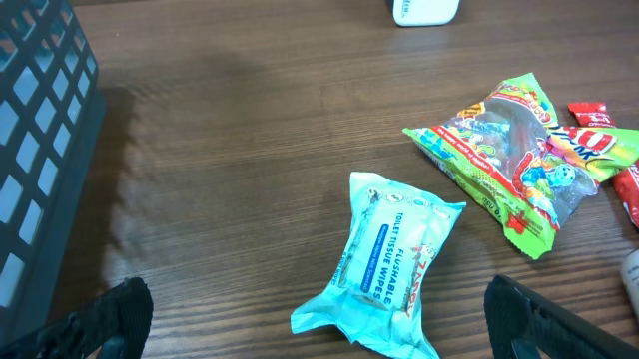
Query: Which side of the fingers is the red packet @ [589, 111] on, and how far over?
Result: 26.9 centimetres to the right, roughly.
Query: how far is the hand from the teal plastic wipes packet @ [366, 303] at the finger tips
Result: 8.7 centimetres, roughly.
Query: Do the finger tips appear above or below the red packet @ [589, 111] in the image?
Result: In the image, the finger tips are below the red packet @ [589, 111].
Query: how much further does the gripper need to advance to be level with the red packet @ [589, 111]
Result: Around 24.8 centimetres to go.
